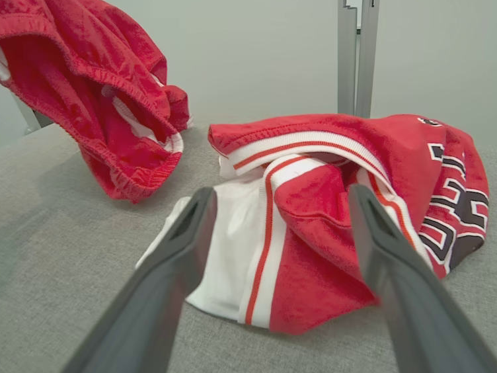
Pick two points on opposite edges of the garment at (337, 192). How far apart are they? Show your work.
Real span ≈ 12.0 cm
Edges: (337, 315), (338, 114)
Span in pixels = √((338 - 337)² + (315 - 114)²) = 201 px
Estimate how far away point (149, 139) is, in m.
0.30
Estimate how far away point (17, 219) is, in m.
0.31
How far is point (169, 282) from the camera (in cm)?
7.7
